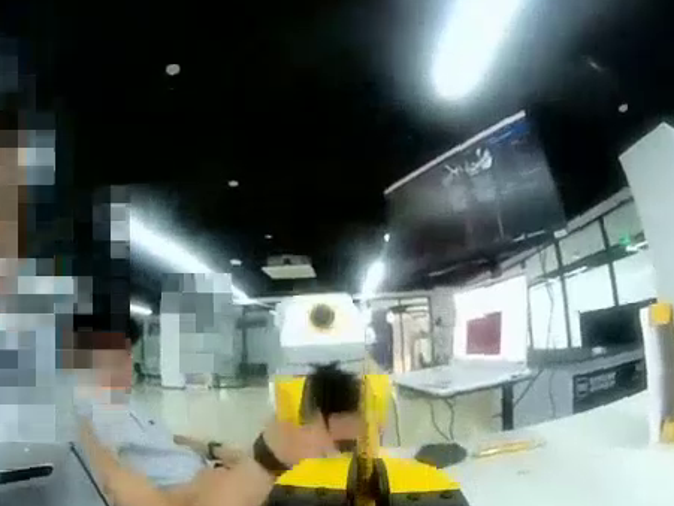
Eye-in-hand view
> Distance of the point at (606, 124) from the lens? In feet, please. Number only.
6.1
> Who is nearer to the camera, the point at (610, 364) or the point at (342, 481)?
point at (342, 481)
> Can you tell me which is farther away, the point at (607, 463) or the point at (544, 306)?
point at (544, 306)
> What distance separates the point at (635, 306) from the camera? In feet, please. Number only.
6.7
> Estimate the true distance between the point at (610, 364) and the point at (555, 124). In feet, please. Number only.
6.7
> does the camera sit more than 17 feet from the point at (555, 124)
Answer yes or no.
no
